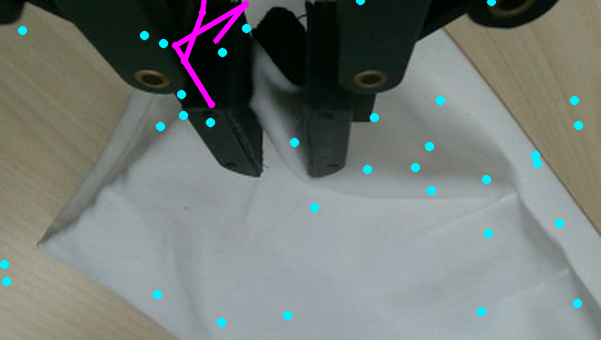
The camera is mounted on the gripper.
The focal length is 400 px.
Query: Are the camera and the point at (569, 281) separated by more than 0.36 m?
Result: No.
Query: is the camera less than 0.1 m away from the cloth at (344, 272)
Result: No.
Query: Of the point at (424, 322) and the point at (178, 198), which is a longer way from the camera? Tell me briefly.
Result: It's the point at (424, 322).
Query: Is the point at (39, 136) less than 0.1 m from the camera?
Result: No.
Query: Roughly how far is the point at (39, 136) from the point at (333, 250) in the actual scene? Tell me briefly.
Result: They're about 0.129 m apart.
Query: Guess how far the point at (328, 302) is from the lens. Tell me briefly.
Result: About 0.188 m from the camera.
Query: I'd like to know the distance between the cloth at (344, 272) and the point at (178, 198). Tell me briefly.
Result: Somewhere around 0.079 m.
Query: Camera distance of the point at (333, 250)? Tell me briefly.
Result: That's 0.175 m.
